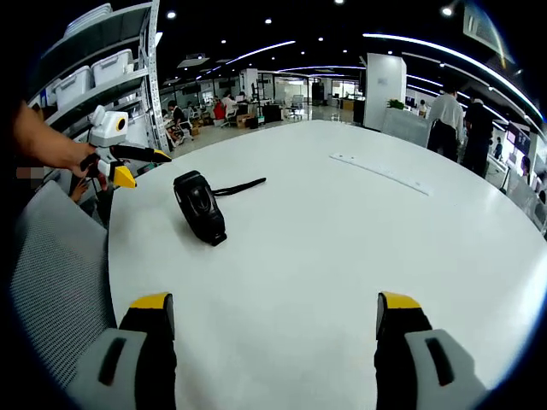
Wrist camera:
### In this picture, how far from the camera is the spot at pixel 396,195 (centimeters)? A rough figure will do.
Approximately 32 cm.

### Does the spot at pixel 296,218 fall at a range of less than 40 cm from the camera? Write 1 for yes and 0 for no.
1

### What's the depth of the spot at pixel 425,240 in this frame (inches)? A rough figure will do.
Approximately 8 in.

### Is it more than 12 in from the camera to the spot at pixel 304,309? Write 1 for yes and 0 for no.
0

